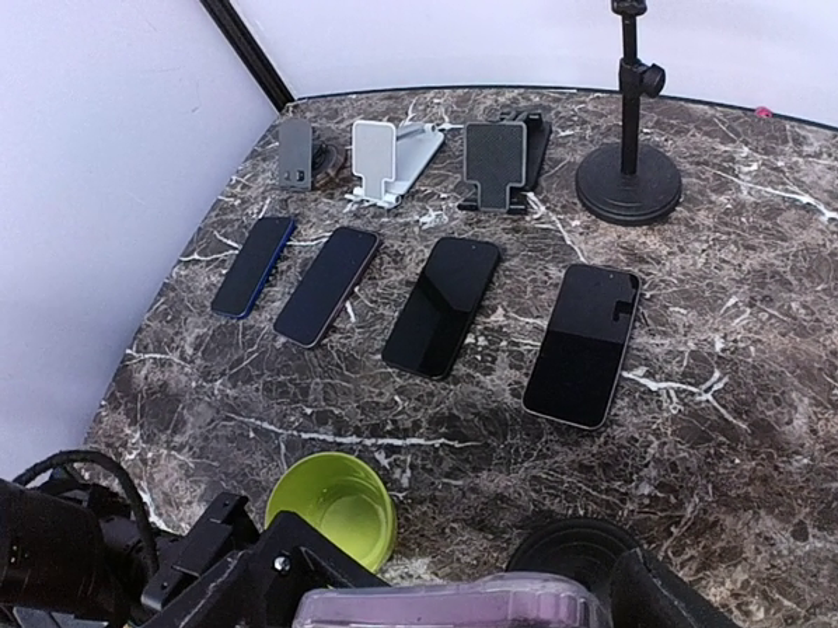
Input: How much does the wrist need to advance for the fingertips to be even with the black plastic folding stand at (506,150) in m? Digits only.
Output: 0.43
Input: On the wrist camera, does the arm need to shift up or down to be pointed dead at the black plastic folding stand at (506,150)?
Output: up
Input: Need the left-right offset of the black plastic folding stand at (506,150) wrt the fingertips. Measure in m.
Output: right: 0.07
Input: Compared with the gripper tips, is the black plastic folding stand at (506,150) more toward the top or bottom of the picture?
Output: top
